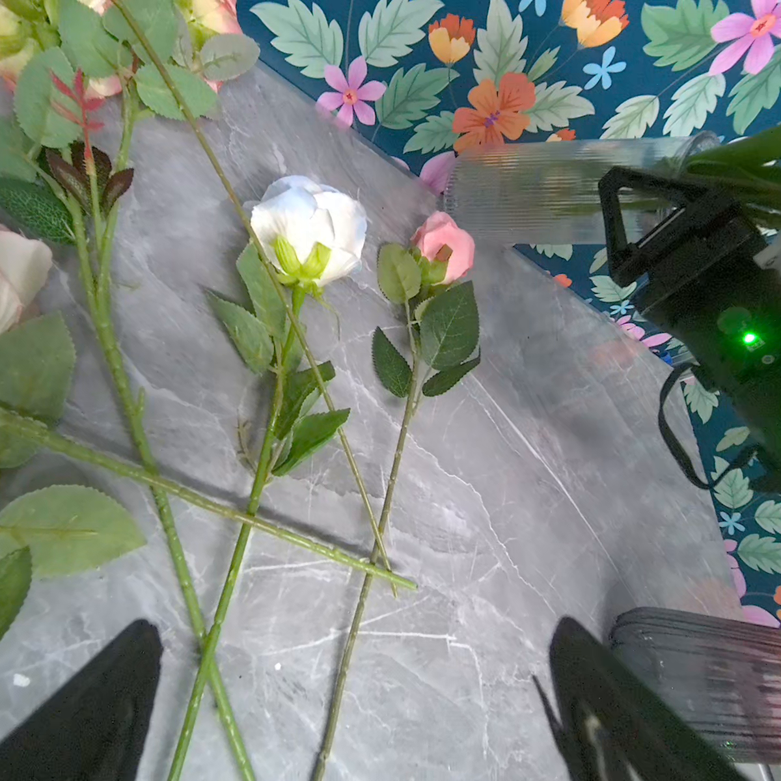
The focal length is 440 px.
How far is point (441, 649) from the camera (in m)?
0.28
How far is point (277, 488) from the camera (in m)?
0.25
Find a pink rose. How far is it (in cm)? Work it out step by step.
Location: (437, 234)
Edges: (426, 220), (466, 273)
Size in pixels = √((466 - 426)² + (273 - 220)²) = 66 px
Actual size ≈ 5.3 cm
Depth = focal length × actual size / size in pixels = 440 × 5.3 / 66 = 35.3 cm
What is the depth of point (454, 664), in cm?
28.7
